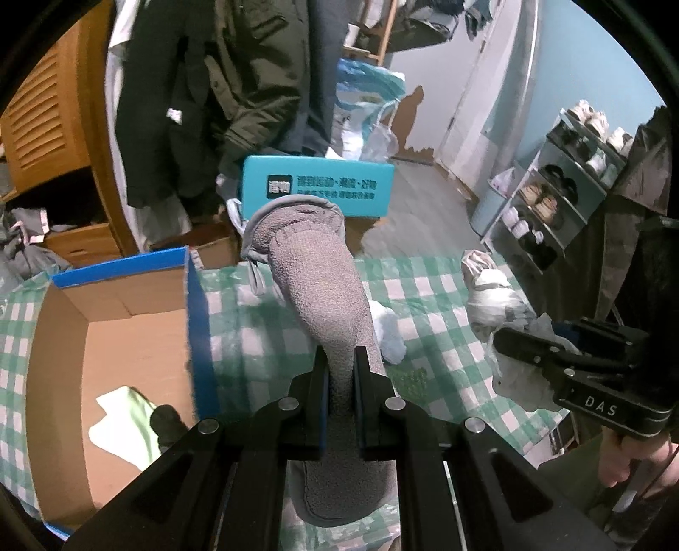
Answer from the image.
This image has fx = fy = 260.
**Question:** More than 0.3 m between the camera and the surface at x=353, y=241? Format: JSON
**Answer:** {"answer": true}

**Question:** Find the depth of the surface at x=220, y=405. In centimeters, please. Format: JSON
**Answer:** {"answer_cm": 25.0}

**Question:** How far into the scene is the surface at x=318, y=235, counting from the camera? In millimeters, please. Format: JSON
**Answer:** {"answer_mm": 150}

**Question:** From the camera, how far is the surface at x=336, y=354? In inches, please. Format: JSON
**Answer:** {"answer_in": 4.4}

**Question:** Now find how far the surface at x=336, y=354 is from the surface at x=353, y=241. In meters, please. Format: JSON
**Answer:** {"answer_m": 0.632}

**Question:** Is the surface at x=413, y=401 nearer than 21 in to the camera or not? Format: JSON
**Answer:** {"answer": true}

